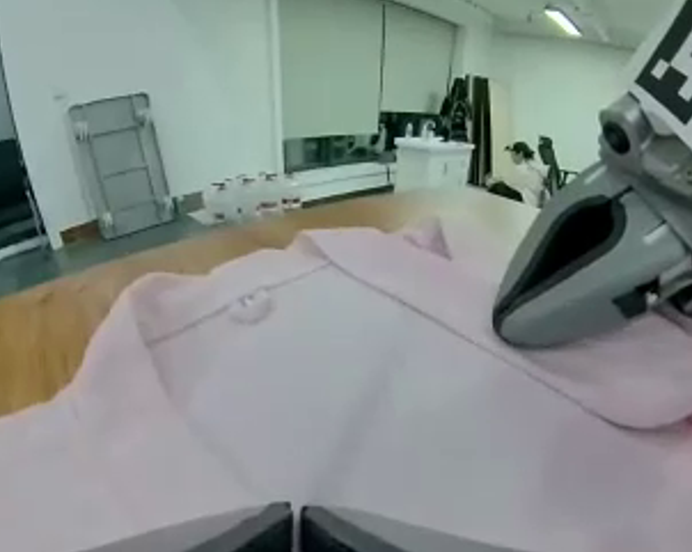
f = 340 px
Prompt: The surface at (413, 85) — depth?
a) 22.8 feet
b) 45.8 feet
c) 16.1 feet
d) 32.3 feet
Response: c

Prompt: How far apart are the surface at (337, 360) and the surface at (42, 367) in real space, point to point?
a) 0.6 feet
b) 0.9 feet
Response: a

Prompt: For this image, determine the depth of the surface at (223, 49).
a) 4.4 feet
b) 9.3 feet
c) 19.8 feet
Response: b

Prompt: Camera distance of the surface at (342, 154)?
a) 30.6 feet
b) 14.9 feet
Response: b

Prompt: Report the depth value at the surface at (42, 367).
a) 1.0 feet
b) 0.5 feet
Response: b

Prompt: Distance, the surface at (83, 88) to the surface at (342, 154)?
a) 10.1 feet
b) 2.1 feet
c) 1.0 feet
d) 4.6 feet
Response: a

